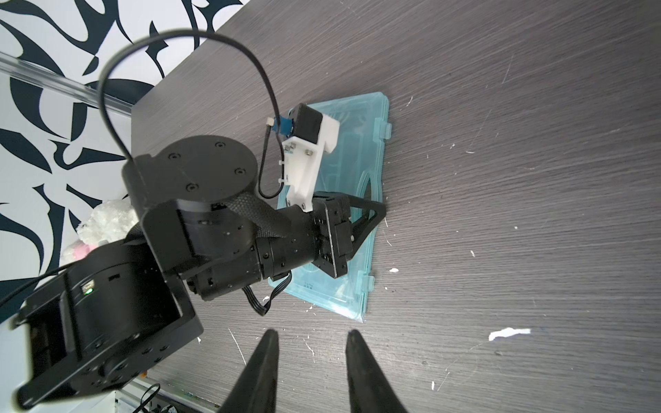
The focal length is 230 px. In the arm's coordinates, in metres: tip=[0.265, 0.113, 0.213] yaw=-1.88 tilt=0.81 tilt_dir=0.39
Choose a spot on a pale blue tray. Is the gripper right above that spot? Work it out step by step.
Pale blue tray: at (349, 171)
Where the gripper would land: (420, 276)
Offset right in the picture ≈ -0.083 m
Offset up in the picture ≈ 0.126 m
Picture right, in the arm's axes = (cos(yaw), sin(yaw)) = (cos(-1.88), sin(-1.88)) = (-0.304, -0.953)
Picture up, in the arm's axes = (-sin(yaw), cos(yaw)) = (0.953, -0.304)
Move = offset right * picture right + offset up * picture up = -0.083 * (-0.304, -0.953) + 0.126 * (0.953, -0.304) = (0.145, 0.041) m
Target = tip + move = (0.265, 0.113) + (0.145, 0.041) = (0.410, 0.154) m
Distance to move = sqrt(0.145^2 + 0.041^2) = 0.151 m
Lined up (within 0.02 m)? 0.151 >= 0.02, so no
